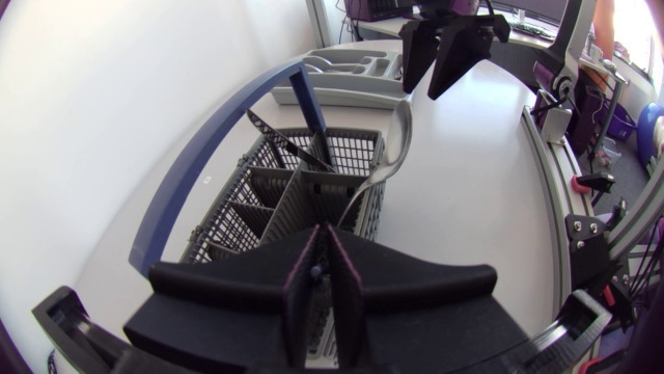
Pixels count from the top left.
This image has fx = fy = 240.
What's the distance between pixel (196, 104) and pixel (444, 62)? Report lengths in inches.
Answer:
29 inches
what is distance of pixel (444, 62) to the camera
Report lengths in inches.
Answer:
7 inches
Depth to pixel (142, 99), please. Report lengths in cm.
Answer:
49 centimeters
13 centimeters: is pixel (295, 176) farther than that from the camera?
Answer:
yes
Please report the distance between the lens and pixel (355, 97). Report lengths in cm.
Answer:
47 centimeters
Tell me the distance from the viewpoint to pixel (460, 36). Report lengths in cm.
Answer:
17 centimeters
